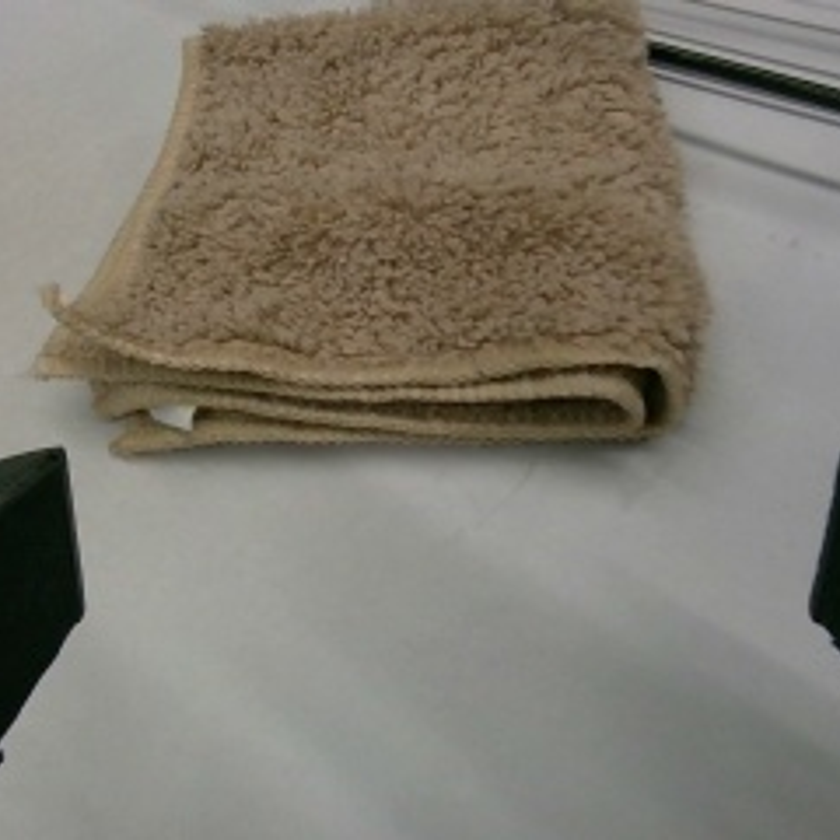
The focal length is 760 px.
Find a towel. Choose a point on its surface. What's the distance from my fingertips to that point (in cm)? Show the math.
Where the fingertips would meet: at (433, 463), depth ≈ 11.2 cm
Towel: at (421, 225), depth ≈ 15.6 cm
Forward = object depth − fingertip depth = 15.6 − 11.2 = 4.4 cm
Right of the fingertips ≈ 0.1 cm
Down from the fingertips ≈ -4.6 cm
Straight-line distance = √(forward² + right² + down²) = √(4.4² + 0.1² + (-4.6)²) = 6.4 cm
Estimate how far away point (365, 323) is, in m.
0.152
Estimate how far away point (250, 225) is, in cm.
16.6
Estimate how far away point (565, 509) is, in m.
0.140
